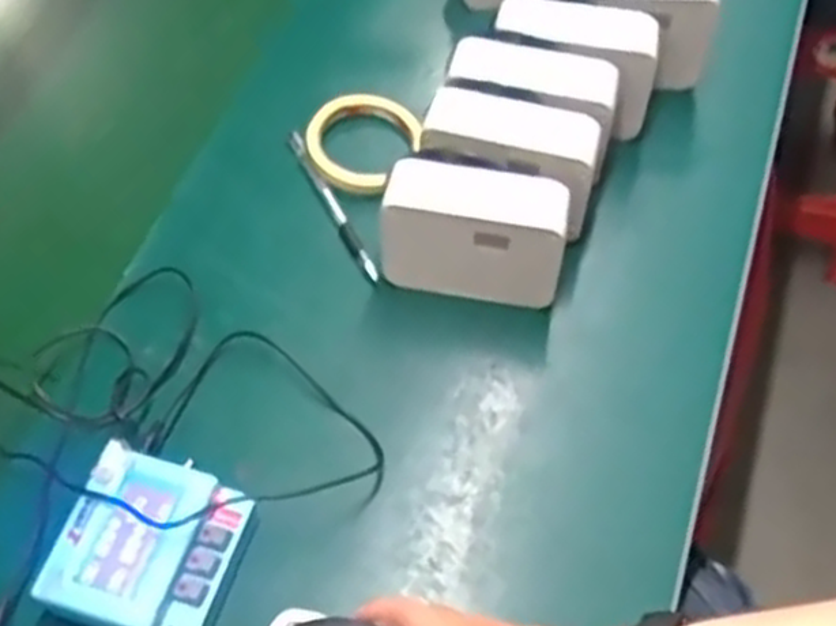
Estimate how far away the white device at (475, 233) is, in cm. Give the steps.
Endpoints: (379, 216), (566, 245)
True span ≈ 13.5 cm
Apparent span = sqrt((566 - 379)^2 + (245 - 216)^2) = 189 px
Focal length ≈ 1000 px
Depth = focal length * true span / apparent span = 1000 * 13.5 / 189 = 71.4 cm
